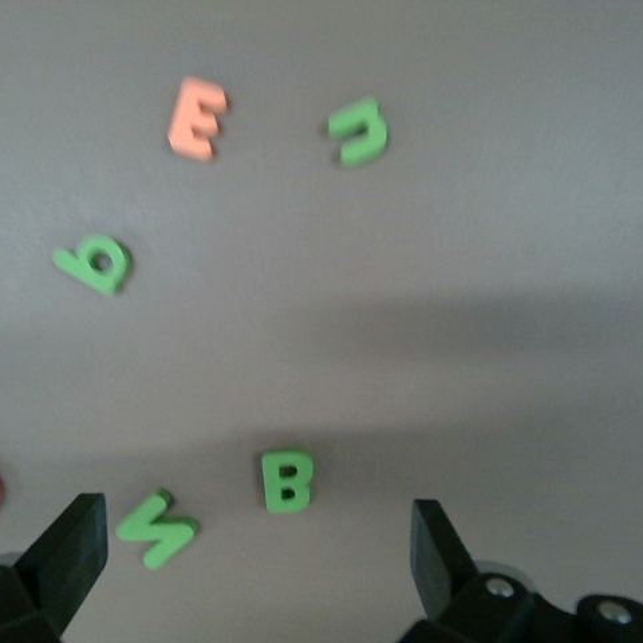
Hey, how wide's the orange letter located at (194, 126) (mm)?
21
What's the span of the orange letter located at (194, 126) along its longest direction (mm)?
34
